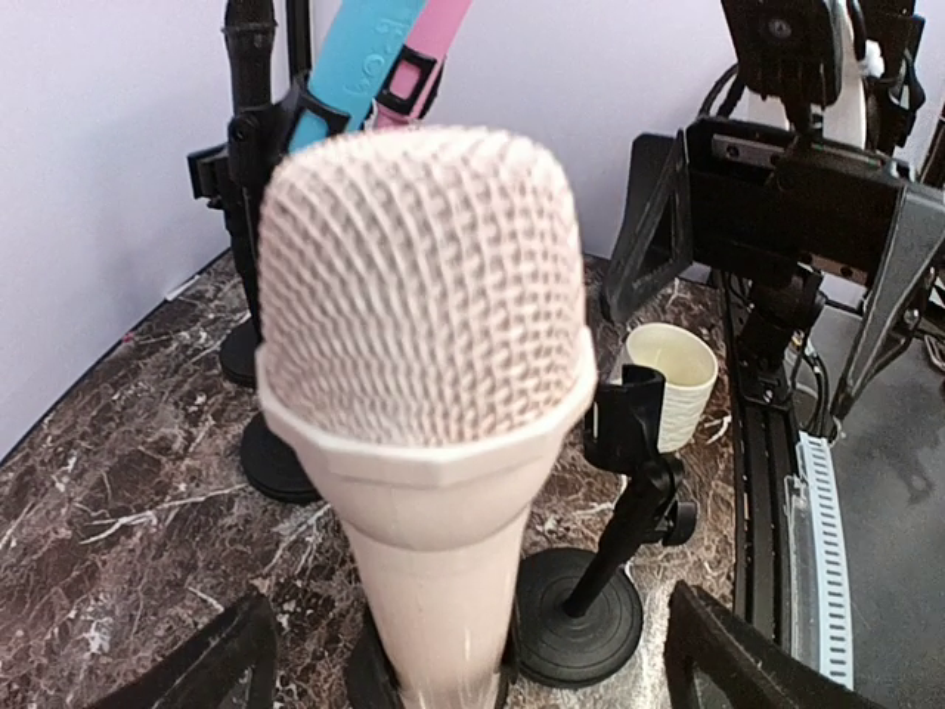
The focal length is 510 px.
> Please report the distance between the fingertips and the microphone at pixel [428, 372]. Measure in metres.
I'd put it at 0.066 m.
